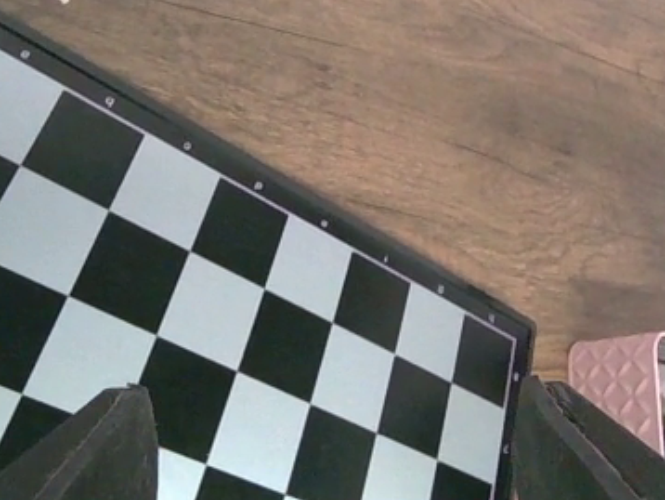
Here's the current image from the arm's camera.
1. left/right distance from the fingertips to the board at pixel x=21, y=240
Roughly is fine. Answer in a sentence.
The TCP must translate sideways to align with the board at pixel x=21, y=240, by 10 cm left.
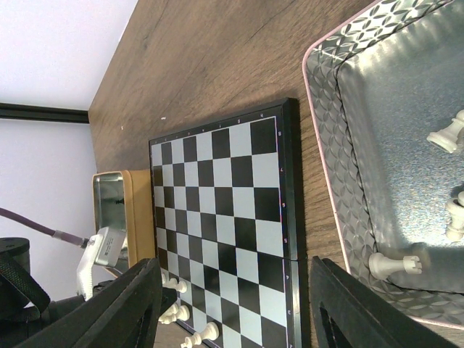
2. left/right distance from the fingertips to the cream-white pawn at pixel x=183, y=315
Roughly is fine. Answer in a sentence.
The TCP must translate sideways to align with the cream-white pawn at pixel x=183, y=315, by 7 cm left.
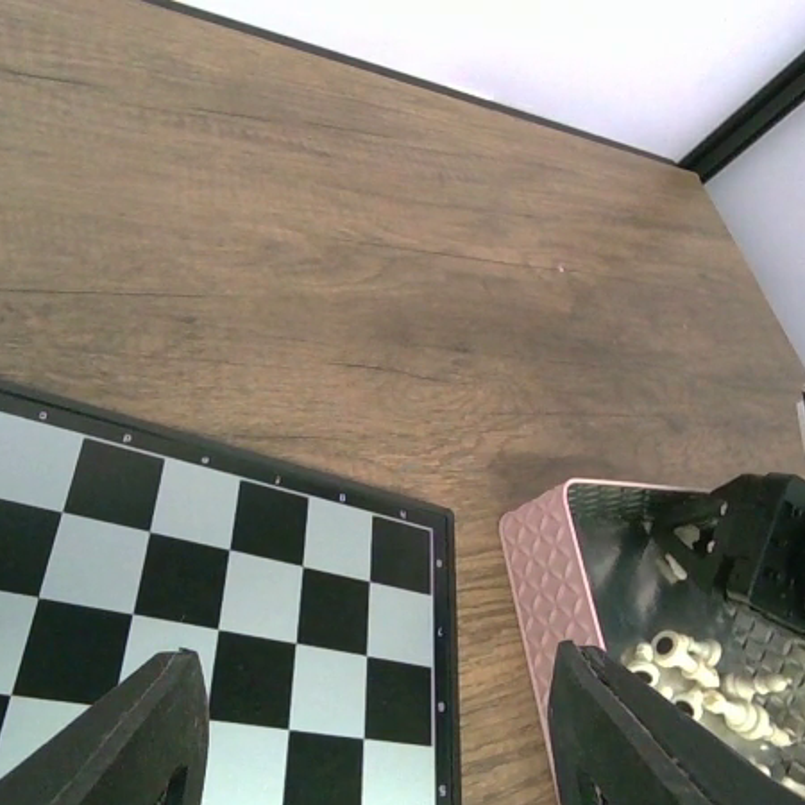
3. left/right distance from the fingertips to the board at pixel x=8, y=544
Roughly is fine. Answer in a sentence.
The TCP must translate sideways to align with the board at pixel x=8, y=544, by 13 cm left.
